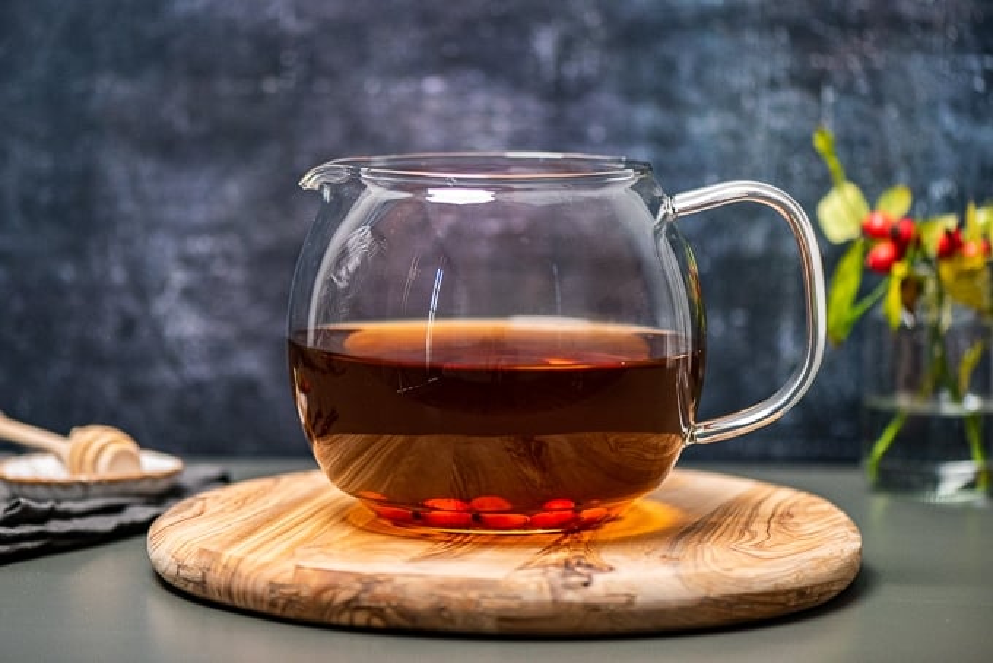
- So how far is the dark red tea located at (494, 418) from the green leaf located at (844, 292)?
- About 297 millimeters.
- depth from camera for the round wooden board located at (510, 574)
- About 655 millimeters.
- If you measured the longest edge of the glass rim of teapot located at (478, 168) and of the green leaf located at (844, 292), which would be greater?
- The glass rim of teapot.
